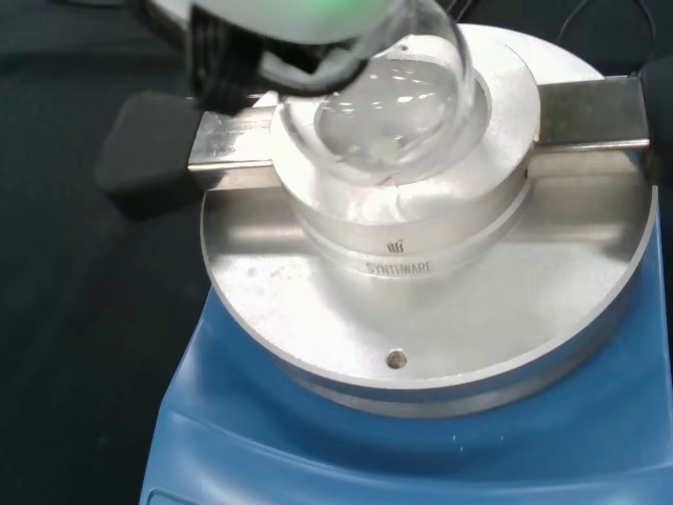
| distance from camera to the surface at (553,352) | 6.7 in |
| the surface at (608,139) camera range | 6.8 in |
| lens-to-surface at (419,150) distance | 6.7 in |
